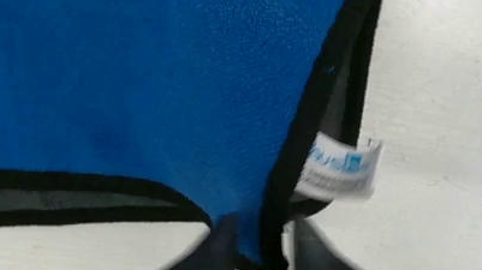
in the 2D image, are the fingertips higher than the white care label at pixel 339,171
no
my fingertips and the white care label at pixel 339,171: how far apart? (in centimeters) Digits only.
3.9
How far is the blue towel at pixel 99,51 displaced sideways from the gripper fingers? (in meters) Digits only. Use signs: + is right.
-0.071
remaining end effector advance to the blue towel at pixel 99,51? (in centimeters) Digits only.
8.7
